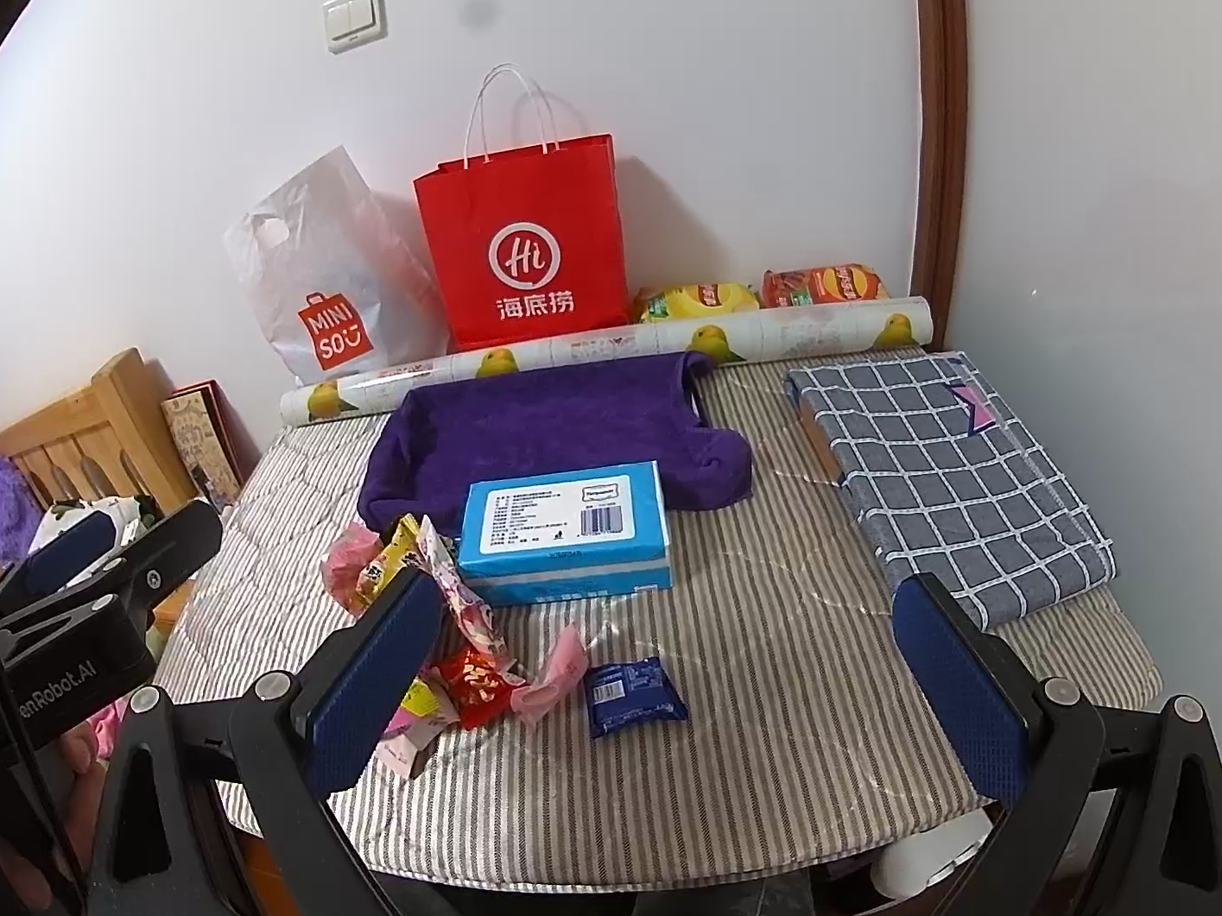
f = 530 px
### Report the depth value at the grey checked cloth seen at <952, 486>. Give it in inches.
Maybe 16.8 inches.

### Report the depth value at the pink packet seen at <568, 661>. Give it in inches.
Maybe 12.0 inches.

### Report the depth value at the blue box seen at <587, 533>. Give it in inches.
Maybe 14.7 inches.

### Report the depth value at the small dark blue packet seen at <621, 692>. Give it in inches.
Maybe 12.3 inches.

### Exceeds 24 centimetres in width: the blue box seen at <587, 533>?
no

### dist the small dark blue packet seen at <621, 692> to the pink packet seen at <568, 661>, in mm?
Close to 42 millimetres.

